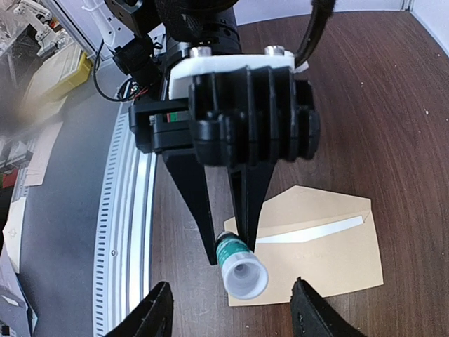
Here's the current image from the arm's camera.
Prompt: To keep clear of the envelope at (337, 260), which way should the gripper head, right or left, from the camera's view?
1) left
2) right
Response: 1) left

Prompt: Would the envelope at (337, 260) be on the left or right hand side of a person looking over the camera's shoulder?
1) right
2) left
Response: 1) right

